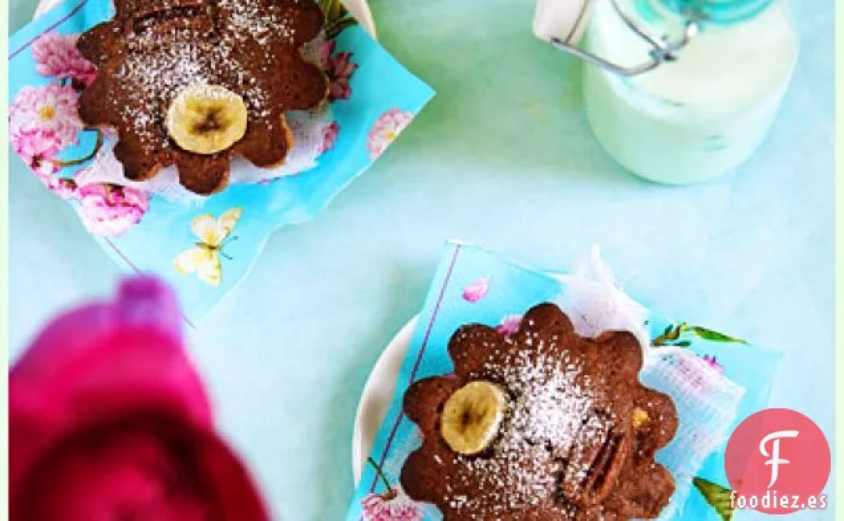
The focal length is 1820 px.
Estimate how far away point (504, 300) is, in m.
0.682
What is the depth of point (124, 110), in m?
0.676
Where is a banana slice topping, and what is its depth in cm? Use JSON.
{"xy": [206, 118], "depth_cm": 67.2}
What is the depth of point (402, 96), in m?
0.685
